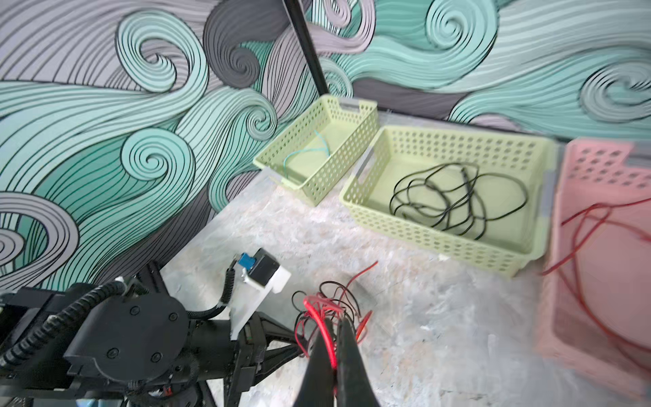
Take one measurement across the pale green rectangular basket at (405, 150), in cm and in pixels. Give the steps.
Physical span ≈ 22.0 cm
Opposite edges: (439, 252), (455, 129)
Span in the image = √((455 - 439)² + (252 - 129)²) = 124 px
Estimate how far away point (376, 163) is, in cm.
51.1
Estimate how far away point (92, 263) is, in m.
0.52
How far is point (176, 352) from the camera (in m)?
0.18
